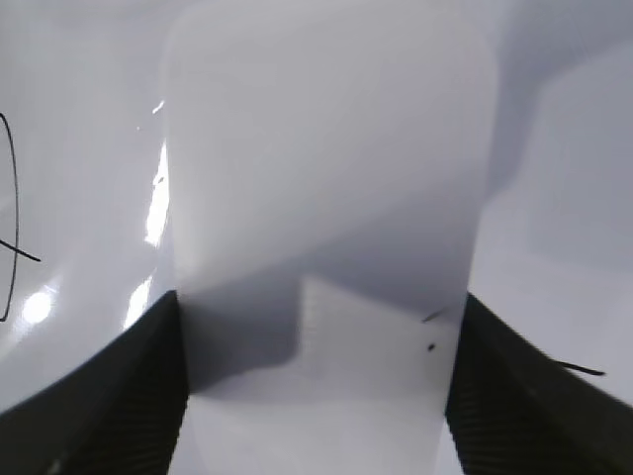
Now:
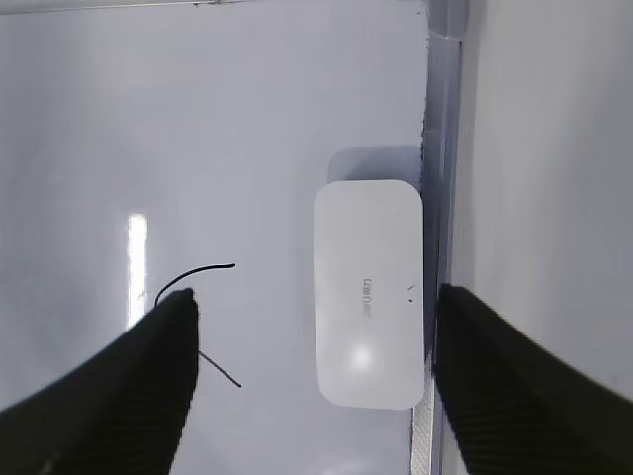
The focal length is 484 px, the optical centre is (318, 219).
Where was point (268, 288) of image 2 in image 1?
out of view
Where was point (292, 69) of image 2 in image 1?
out of view
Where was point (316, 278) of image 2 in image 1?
out of view
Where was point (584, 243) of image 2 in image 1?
out of view
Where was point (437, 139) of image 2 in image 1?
out of view
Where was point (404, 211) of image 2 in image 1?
out of view
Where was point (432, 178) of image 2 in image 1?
out of view
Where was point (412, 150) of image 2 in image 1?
out of view
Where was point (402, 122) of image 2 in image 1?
out of view
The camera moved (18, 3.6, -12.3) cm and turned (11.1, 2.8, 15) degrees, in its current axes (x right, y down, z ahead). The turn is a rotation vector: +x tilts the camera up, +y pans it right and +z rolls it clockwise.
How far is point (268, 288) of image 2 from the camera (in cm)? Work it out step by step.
In image 1: out of view, so can't triangulate
Estimated depth ≈ 30.3 cm
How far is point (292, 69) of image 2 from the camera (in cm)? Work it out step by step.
In image 1: out of view, so can't triangulate
Estimated depth ≈ 28.3 cm
